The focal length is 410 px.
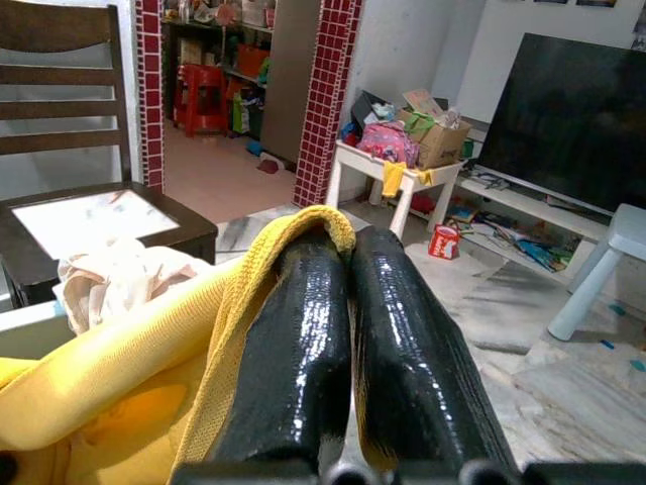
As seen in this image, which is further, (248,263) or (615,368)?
(615,368)

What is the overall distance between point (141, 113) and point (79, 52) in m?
0.220

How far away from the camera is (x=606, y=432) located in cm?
118.1

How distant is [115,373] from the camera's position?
0.114 meters

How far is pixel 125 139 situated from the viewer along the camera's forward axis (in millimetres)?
1154

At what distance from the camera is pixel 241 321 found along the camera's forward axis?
8.2 centimetres

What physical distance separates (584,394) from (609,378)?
0.156m

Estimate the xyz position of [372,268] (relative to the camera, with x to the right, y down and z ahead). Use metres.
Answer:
(0.009, 0.005, 0.074)

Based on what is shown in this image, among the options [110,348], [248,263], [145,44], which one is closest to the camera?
[248,263]

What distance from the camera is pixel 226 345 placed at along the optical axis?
0.082 metres

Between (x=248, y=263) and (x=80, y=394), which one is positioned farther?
(x=80, y=394)

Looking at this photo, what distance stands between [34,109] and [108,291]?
0.853m

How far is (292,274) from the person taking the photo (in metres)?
0.071

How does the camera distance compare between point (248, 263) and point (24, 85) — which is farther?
point (24, 85)

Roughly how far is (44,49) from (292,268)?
1.215 meters

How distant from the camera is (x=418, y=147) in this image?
1.794 m

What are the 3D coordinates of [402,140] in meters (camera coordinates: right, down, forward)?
(0.347, -0.425, 1.771)

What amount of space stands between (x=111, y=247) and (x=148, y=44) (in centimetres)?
98.1

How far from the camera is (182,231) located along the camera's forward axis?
3.180 ft

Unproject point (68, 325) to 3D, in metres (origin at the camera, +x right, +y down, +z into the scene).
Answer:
(-0.252, 0.086, 0.407)

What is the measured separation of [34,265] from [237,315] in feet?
2.950

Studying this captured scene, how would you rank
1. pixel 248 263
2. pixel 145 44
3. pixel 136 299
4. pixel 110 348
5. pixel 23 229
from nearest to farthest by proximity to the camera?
1. pixel 248 263
2. pixel 110 348
3. pixel 136 299
4. pixel 23 229
5. pixel 145 44

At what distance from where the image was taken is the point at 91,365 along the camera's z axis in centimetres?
11.8
